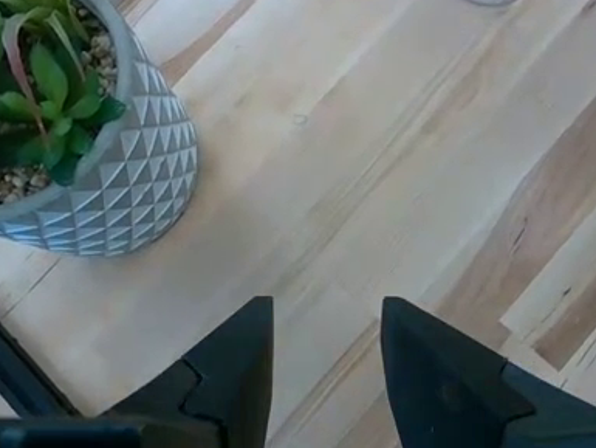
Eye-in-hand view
### Pixel x=384, y=183 is less than 72 centimeters from camera, true? Yes or no?
yes

### From the camera's point of view, is pixel x=554, y=315 more than 40 centimeters away? Yes or no?
no

### how far is it pixel x=554, y=315 to pixel x=222, y=248
A rough figure will do.
About 21 centimeters, straight-line.

### I'm trying to tell which is farther from the camera, pixel x=420, y=442 or pixel x=184, y=194.
Pixel x=184, y=194 is the more distant one.

### What's the distance between pixel x=420, y=442 and pixel x=184, y=194? A rough figure will do.
It's about 26 centimeters.

### how far away is pixel x=222, y=248 from the camera in this shot
A rough figure will do.
It's 33 centimeters away.

